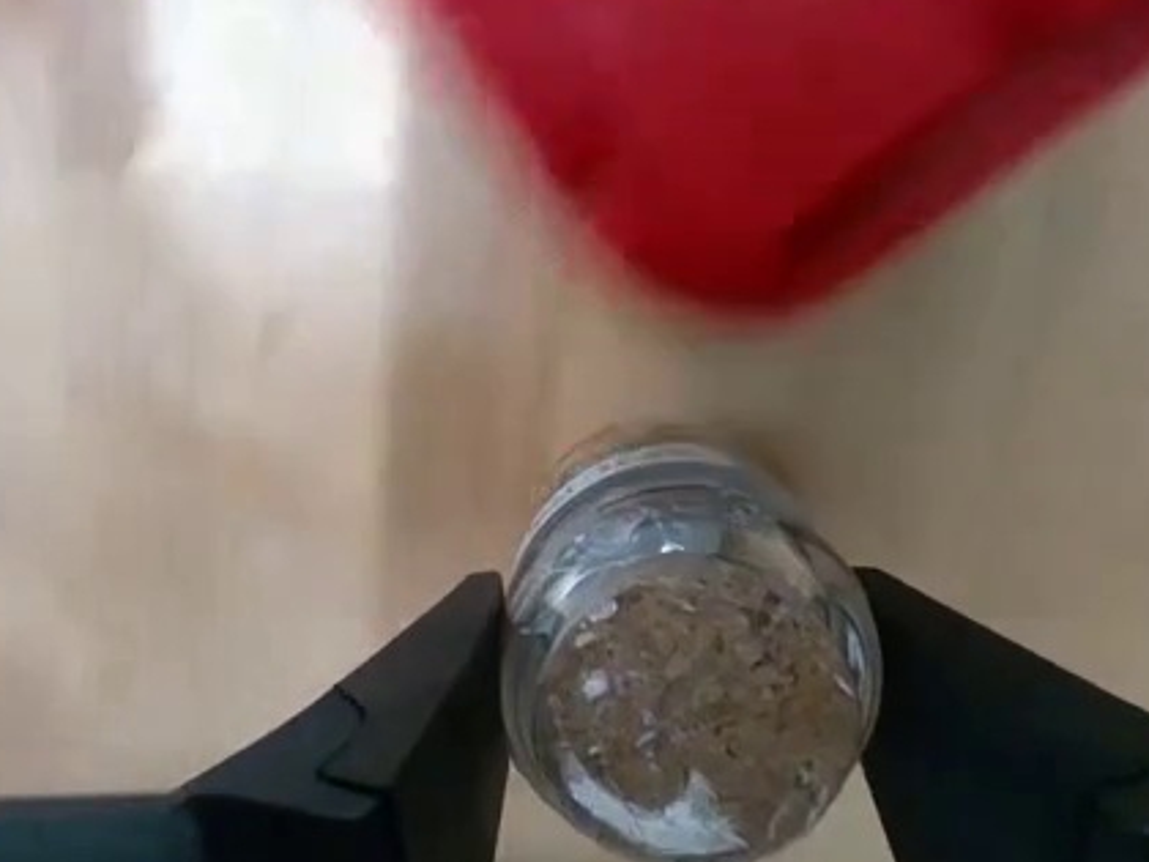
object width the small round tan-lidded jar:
37 mm
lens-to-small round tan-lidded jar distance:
80 mm
